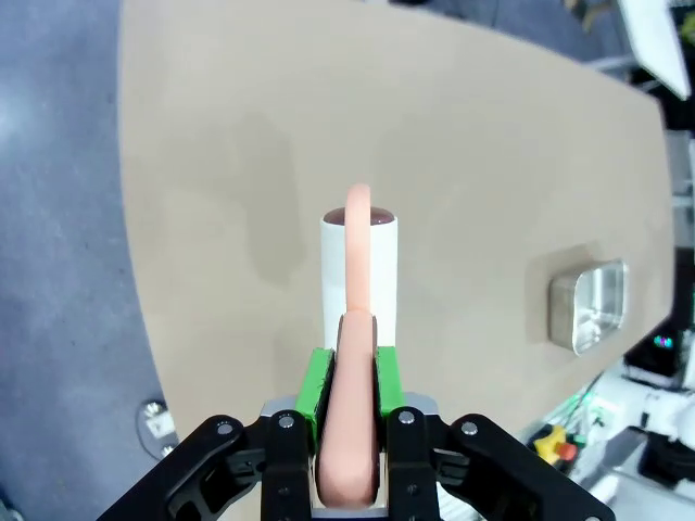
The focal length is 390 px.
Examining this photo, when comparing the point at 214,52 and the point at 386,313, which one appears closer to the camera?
the point at 386,313

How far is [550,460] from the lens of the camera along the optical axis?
745 millimetres

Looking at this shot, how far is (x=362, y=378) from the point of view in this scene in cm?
13.3

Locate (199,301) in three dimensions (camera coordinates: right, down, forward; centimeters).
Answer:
(-12.9, 3.1, 32.9)

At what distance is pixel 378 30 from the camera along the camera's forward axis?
0.38 meters

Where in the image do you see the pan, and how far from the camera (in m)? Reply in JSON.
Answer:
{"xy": [592, 307], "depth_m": 0.606}

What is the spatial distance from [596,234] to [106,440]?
1.34 m

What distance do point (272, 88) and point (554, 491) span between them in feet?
1.19

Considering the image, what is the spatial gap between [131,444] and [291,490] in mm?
1208

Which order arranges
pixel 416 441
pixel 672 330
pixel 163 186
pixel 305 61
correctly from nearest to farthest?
pixel 416 441 → pixel 163 186 → pixel 305 61 → pixel 672 330

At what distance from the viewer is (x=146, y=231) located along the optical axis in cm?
30.4

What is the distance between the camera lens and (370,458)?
10.5 cm

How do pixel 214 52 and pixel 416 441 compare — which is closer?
pixel 416 441

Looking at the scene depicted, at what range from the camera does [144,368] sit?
3.287ft

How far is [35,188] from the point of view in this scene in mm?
827

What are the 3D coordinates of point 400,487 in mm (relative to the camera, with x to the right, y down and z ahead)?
(12, 52, 81)

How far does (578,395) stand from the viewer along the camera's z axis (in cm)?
86.7

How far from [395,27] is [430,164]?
0.17 metres

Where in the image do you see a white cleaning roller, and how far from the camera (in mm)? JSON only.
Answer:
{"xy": [333, 277], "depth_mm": 200}
